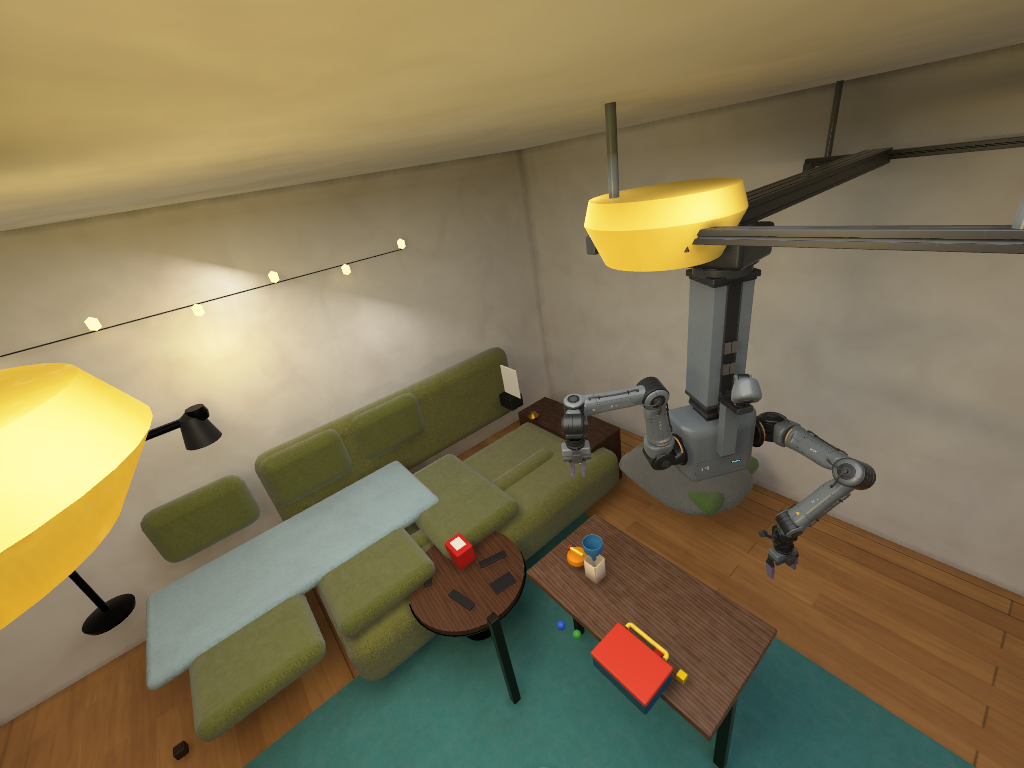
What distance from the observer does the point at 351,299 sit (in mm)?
3437

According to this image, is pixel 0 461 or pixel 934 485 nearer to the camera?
pixel 0 461

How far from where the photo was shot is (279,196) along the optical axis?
2.939 m

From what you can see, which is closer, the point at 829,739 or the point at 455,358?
the point at 829,739

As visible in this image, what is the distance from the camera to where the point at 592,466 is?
3.353 m

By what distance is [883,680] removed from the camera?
222.7 cm

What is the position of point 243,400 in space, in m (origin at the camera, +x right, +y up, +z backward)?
(-1.995, -0.123, -3.137)

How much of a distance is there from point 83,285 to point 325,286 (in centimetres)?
134.4

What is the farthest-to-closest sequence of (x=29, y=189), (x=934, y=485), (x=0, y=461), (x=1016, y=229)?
(x=934, y=485) > (x=29, y=189) > (x=1016, y=229) > (x=0, y=461)

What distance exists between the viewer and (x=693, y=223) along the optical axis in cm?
111.1

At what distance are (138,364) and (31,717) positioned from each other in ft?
7.999

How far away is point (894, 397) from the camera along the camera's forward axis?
8.422ft

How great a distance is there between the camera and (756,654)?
170.8cm

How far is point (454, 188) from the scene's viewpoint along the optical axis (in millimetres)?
3743

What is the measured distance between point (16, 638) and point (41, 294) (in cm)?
220.6

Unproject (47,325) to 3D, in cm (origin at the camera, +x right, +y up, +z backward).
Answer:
(-264.6, 33.3, -240.5)

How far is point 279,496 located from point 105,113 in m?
3.152

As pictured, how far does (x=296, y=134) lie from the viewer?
768 millimetres

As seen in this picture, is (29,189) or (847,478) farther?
(847,478)

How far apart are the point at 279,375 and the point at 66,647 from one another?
225.6cm

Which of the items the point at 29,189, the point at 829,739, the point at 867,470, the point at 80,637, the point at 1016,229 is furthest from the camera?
the point at 80,637

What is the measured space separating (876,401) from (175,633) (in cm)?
441.7

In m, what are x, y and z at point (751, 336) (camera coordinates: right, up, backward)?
(1.750, 0.347, -3.085)
